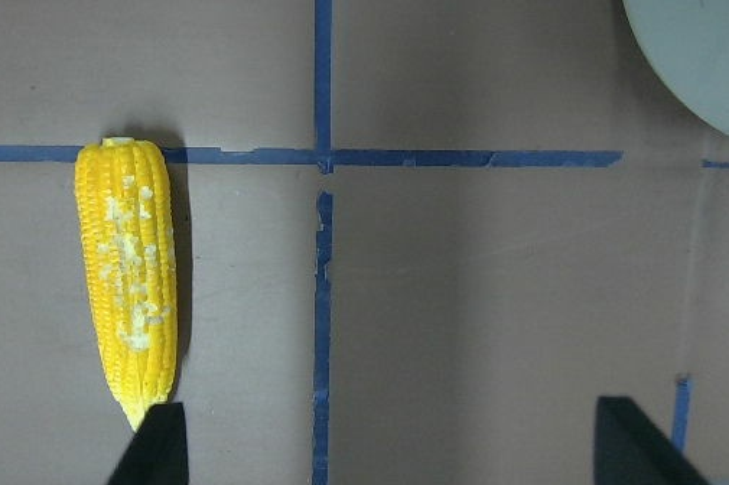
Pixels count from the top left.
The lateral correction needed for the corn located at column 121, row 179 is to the left.
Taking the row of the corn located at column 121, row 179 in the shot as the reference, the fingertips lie below it.
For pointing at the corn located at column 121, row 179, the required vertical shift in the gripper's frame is up.
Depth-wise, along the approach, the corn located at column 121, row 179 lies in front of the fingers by 21.1 centimetres.
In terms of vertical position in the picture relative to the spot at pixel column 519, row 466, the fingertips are further up.
